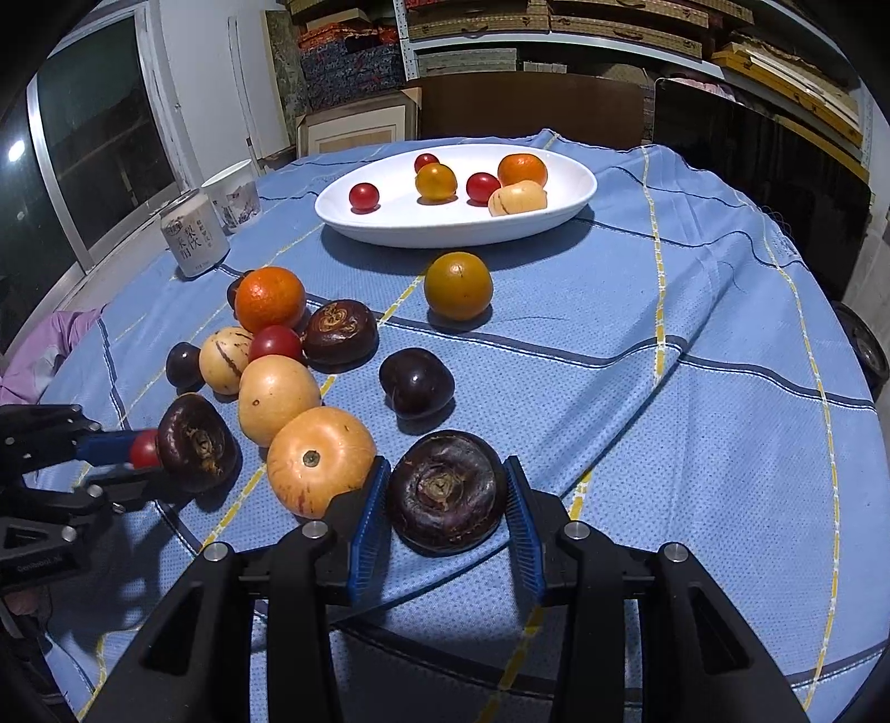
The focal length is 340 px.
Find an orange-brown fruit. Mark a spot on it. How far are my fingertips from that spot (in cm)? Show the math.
Where the fingertips would meet: pixel (450, 473), depth ≈ 12.9 cm
Orange-brown fruit: pixel (458, 286), depth ≈ 16.8 cm
Ahead = object depth - fingertip depth = 16.8 - 12.9 = 3.9 cm
Right of the fingertips ≈ 0.4 cm
Down from the fingertips ≈ -8.3 cm
Total distance = sqrt(ahead^2 + right^2 + down^2) = sqrt(3.9^2 + 0.4^2 + (-8.3)^2) = 9.2 cm
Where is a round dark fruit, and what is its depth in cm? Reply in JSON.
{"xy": [446, 492], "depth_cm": 10.5}
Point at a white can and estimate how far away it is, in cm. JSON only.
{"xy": [194, 239], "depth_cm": 26.5}
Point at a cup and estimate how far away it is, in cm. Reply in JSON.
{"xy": [233, 194], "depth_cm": 31.8}
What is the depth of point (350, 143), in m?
1.17
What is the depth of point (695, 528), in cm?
10.0
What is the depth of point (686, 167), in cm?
36.8
